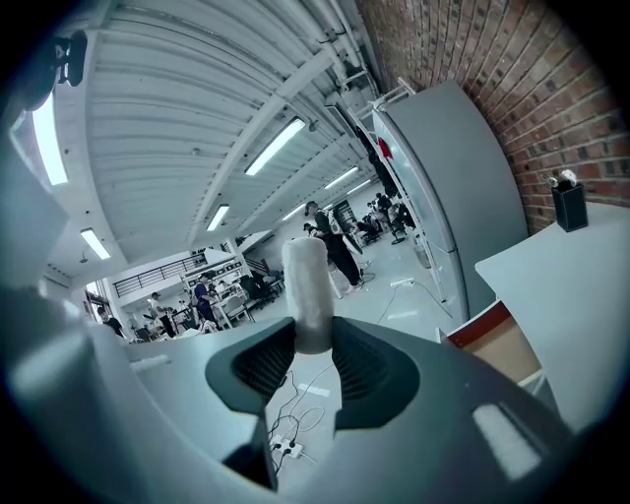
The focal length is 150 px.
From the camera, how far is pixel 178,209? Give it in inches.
Approx. 94 inches

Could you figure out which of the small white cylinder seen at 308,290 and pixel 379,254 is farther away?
Pixel 379,254

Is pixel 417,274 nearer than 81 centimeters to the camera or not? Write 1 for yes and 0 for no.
0

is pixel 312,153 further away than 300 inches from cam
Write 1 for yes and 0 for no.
0

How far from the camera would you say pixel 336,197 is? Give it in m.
Approx. 4.91 meters

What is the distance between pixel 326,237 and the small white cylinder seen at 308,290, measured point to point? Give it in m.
Approx. 2.30 meters

